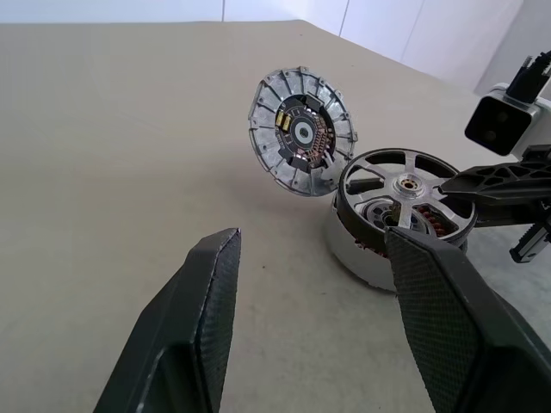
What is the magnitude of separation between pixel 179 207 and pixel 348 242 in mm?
121

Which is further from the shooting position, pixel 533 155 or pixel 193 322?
pixel 533 155

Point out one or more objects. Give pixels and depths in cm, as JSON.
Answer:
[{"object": "grey ribbed disc", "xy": [300, 130], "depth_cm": 23.0}, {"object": "rotor", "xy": [404, 202], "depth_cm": 20.5}]

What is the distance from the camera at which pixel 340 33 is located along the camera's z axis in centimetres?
82.4

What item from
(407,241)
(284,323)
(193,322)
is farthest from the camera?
(284,323)

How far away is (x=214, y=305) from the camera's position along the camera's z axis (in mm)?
70

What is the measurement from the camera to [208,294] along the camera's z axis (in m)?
0.068

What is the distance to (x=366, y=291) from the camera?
0.219m

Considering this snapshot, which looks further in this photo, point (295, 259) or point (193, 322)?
point (295, 259)

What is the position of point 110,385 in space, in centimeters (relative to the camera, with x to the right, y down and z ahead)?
(-2.8, 2.9, 5.6)

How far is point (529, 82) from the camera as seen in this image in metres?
0.209

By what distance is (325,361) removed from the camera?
7.02 inches

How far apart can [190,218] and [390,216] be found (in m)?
0.133

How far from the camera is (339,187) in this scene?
22.1 centimetres

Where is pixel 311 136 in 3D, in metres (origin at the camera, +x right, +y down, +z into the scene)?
(0.023, -0.050, 0.232)

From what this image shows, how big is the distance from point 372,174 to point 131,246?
168 millimetres

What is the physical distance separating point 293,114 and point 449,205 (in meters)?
0.114

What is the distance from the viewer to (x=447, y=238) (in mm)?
187
